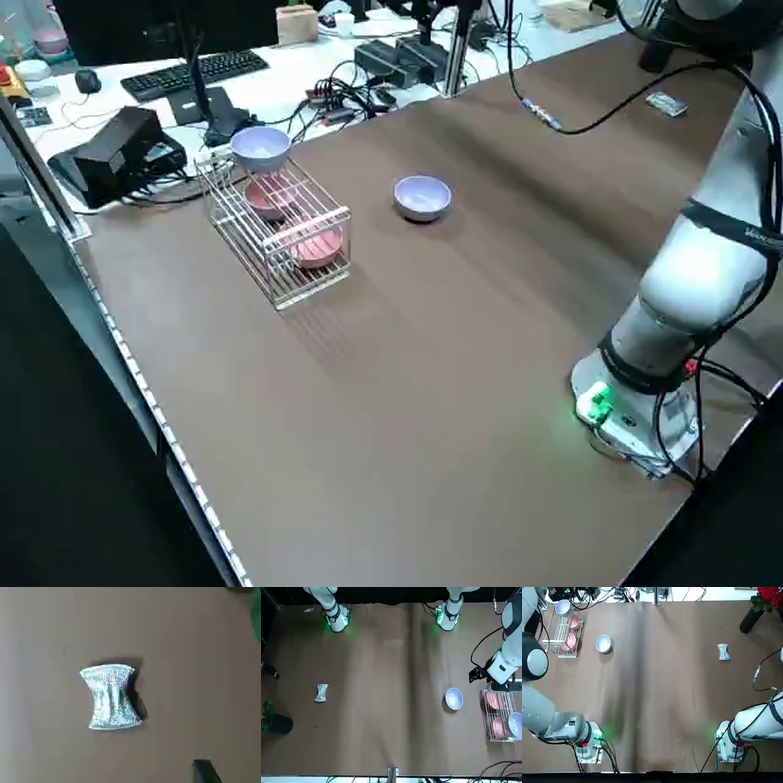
What is the direct line distance between the silver sponge cloth at (110,696) and the spot at pixel (102,679)? Give it in cm. No need to be exact.
Approximately 3 cm
At what distance from the camera does the spot at pixel (110,656) appear? Give it in cm. No need to be exact.
Approximately 59 cm
Straight-line distance, the spot at pixel (1,590) to the spot at pixel (84,758)? Give it in cm. No need to be exact.
Approximately 34 cm
How long would a straight line from the spot at pixel (69,590) to the spot at pixel (112,635) be? Give it in cm. No need to be exact.
Approximately 11 cm
